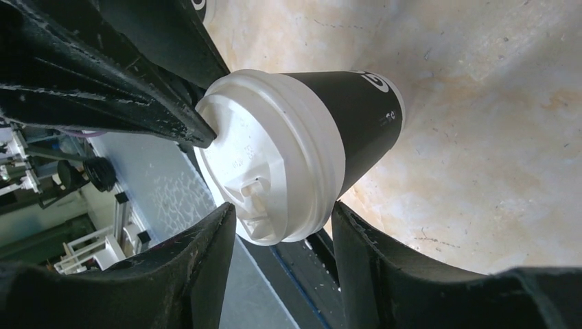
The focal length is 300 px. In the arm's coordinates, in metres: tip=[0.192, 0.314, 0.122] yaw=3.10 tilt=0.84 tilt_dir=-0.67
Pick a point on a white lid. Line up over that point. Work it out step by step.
White lid: pixel (272, 162)
Going straight down, the gripper lands at: (283, 207)
Error right in the picture ≈ 0.007 m, after correcting for the viewing angle (in raw pixels, the point is left of the landing spot)
Error up in the picture ≈ 0.031 m
Picture right, in the arm's axes = (cos(yaw), sin(yaw)) = (cos(3.10), sin(3.10)) = (-0.999, 0.042)
Picture up, in the arm's axes = (-sin(yaw), cos(yaw)) = (-0.042, -0.999)
Move = error right × picture right + error up × picture up = 0.007 × (-0.999, 0.042) + 0.031 × (-0.042, -0.999) = (-0.008, -0.031) m
New position = tip + move = (0.192, 0.314) + (-0.008, -0.031) = (0.184, 0.283) m
Distance to move = √((-0.008)² + (-0.031)²) = 0.032 m
Lined up already (within 0.02 m)? 0.032 ≥ 0.02, so no
